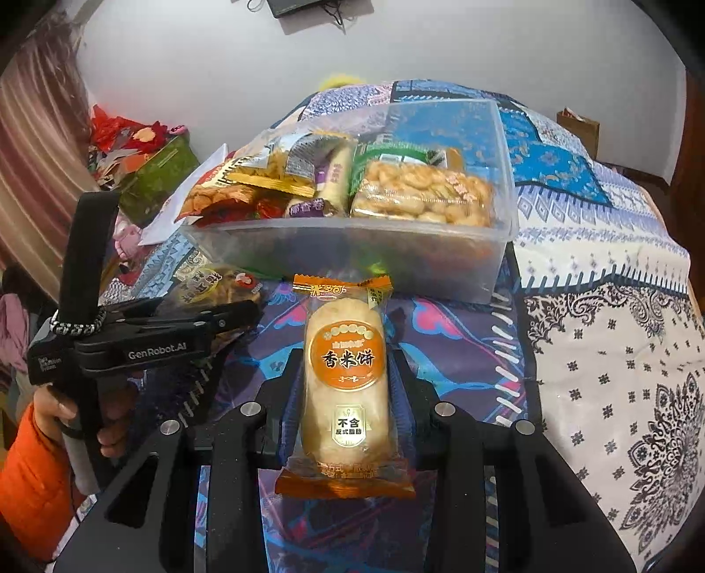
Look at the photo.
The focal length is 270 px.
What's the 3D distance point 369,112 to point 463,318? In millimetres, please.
About 203 millimetres.
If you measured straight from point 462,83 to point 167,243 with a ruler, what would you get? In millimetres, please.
About 1290 millimetres.
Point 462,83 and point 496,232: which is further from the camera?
Point 462,83.
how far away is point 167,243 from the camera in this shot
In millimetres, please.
About 426 millimetres.
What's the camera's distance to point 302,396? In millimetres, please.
About 100 millimetres.
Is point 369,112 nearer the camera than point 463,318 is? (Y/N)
N.
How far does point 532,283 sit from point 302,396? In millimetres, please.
About 156 millimetres.
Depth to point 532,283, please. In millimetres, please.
About 150 millimetres.
